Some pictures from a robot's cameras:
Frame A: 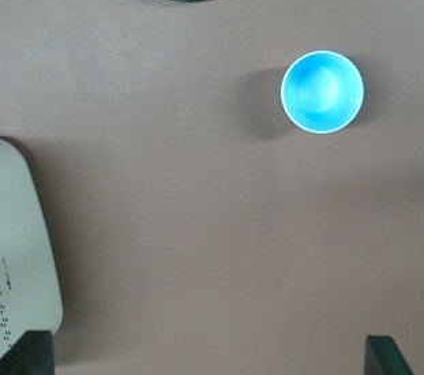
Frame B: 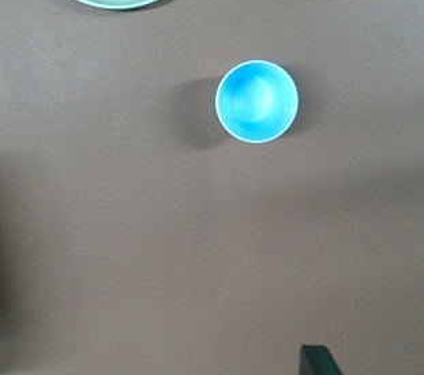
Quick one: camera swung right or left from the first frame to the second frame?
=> right
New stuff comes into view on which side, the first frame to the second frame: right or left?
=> right
